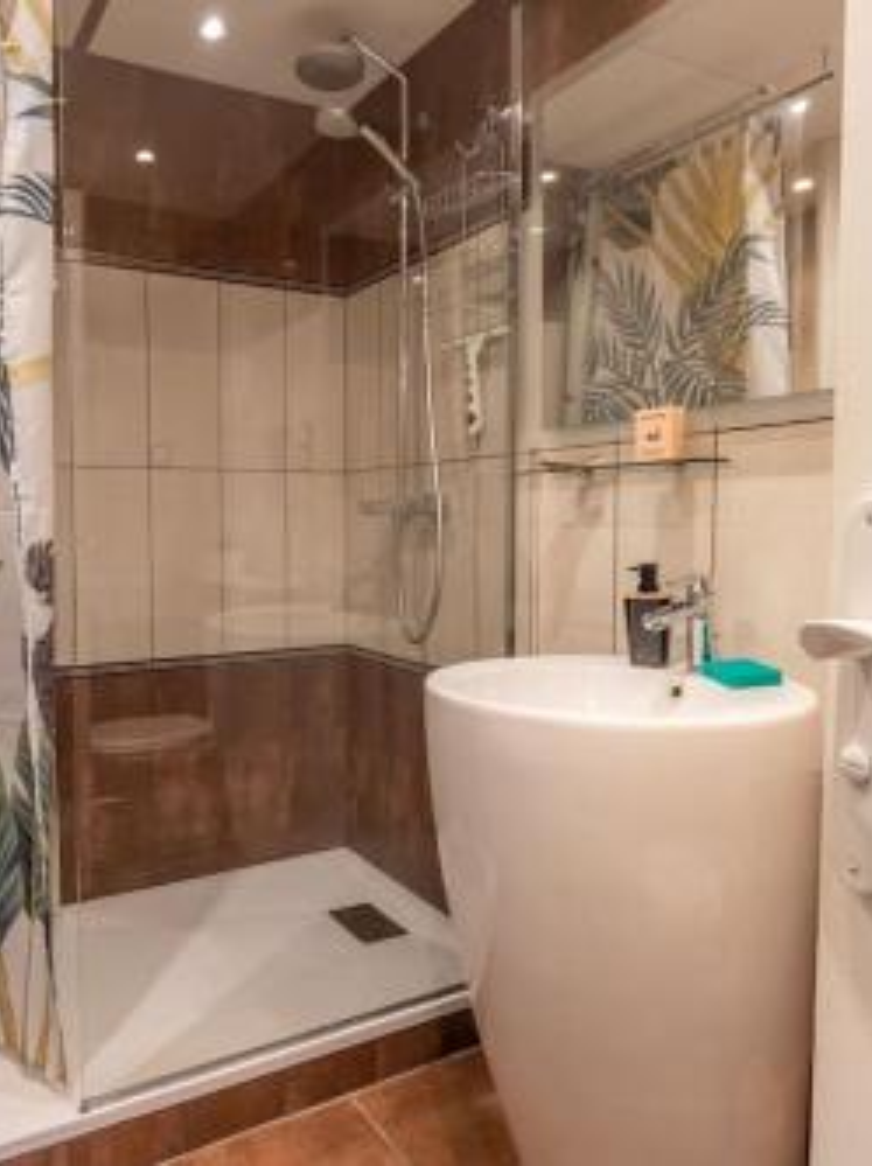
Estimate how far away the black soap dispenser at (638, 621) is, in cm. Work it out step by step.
Edges: (646, 561), (646, 667)
Real span ≈ 16.2 cm
Apparent span = 667 − 561 = 106 px
Focal length ≈ 880 px
Depth = focal length × real span ÷ apparent span = 880 × 16.2 ÷ 106 = 134.5 cm
